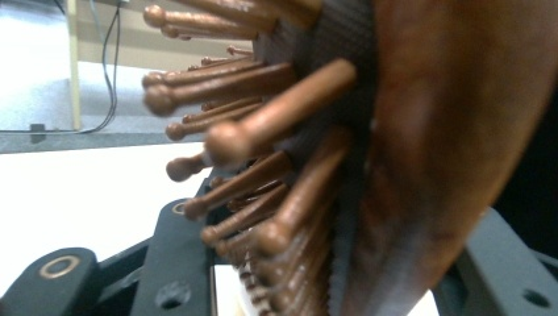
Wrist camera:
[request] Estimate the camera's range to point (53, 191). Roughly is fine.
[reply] It's about 0.24 m away.
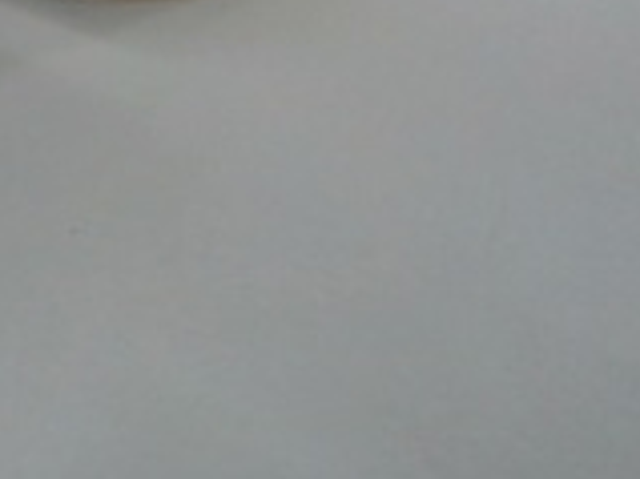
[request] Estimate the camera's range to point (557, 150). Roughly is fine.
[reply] It's about 0.25 m away.
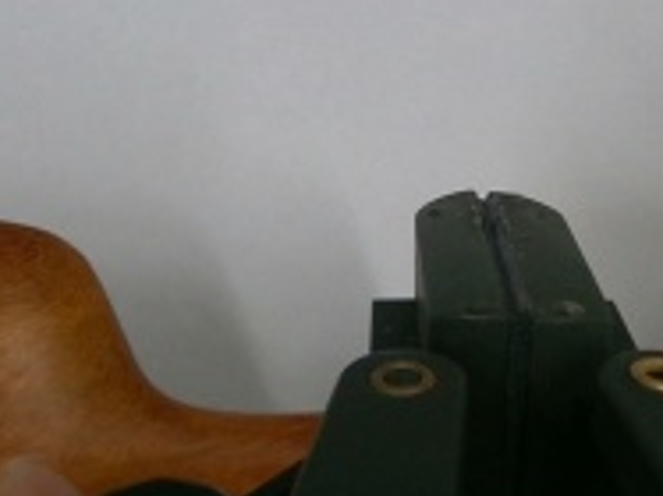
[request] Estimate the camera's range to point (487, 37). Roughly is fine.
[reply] It's about 0.19 m away.
